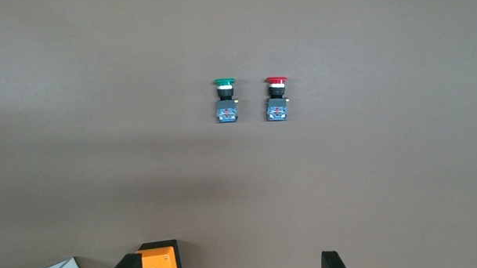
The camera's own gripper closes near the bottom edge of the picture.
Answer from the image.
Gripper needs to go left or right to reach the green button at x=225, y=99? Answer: left
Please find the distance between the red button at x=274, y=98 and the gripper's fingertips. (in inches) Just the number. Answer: 16.4
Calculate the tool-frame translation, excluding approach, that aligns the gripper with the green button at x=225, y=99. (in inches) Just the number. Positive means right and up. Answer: (-1.4, 4.0)
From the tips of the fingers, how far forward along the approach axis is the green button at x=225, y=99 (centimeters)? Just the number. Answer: 40.2
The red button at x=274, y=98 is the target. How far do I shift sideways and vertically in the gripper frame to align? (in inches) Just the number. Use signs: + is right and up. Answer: (2.1, 4.0)
